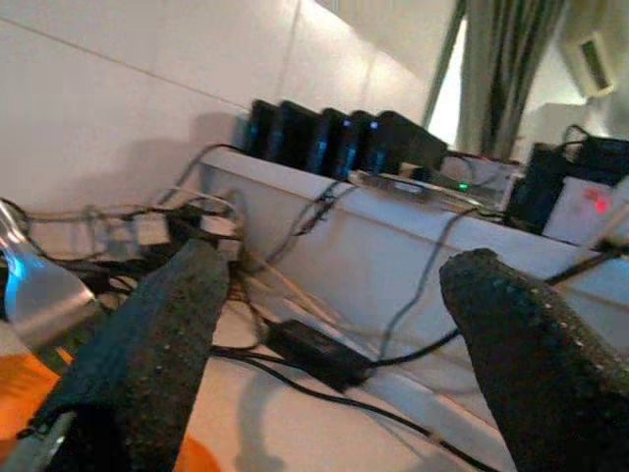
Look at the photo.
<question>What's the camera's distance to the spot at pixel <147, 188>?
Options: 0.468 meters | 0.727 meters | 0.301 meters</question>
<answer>0.727 meters</answer>
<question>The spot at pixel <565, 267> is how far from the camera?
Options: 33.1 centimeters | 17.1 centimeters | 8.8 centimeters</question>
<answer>33.1 centimeters</answer>
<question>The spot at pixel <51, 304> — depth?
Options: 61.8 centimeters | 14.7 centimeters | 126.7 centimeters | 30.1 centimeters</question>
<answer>14.7 centimeters</answer>
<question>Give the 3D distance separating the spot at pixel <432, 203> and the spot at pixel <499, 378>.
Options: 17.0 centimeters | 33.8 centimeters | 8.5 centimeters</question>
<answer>33.8 centimeters</answer>
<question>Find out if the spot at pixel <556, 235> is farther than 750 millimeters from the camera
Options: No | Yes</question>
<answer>No</answer>
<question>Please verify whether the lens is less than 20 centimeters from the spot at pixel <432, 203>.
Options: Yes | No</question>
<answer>No</answer>
